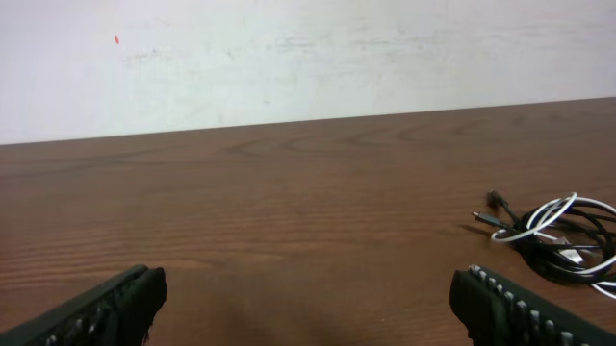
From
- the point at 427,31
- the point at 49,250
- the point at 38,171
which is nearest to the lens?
the point at 49,250

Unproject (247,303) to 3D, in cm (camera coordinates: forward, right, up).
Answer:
(27.7, -5.6, -11.5)

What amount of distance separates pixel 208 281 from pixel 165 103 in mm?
389

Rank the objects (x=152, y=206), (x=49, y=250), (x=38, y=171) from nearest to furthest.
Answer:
1. (x=49, y=250)
2. (x=152, y=206)
3. (x=38, y=171)

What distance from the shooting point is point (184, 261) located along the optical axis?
31.9cm

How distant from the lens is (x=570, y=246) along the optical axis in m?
0.29

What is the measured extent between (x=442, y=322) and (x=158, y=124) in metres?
0.55

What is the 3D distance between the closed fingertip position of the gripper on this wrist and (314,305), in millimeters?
196

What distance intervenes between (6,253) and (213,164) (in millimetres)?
252

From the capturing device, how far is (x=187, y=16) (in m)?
0.50

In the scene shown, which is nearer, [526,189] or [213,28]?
[526,189]

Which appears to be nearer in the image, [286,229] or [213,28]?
[286,229]

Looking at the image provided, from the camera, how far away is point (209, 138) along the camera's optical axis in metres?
0.56

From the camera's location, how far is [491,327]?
8.3 cm

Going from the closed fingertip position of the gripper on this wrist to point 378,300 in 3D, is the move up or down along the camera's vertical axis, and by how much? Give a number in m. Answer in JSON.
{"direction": "down", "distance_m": 0.079}

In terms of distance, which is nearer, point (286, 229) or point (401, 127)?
point (286, 229)

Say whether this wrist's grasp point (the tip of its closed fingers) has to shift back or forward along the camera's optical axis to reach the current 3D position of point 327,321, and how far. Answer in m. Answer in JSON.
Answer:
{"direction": "forward", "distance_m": 0.165}

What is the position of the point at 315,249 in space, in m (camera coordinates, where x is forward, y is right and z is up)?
(0.330, 0.005, -0.080)

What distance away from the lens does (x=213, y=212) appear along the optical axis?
15.13 inches

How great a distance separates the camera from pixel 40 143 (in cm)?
56.6

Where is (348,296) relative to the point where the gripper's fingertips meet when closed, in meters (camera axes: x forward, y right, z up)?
(0.185, 0.035, -0.077)

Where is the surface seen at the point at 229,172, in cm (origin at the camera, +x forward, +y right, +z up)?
(46.2, -12.0, 0.2)

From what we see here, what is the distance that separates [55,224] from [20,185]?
14.0 centimetres

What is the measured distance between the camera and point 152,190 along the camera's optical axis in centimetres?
42.8

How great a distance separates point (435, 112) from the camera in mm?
640

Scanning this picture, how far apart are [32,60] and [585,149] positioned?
903 millimetres

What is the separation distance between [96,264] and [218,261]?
12.5cm
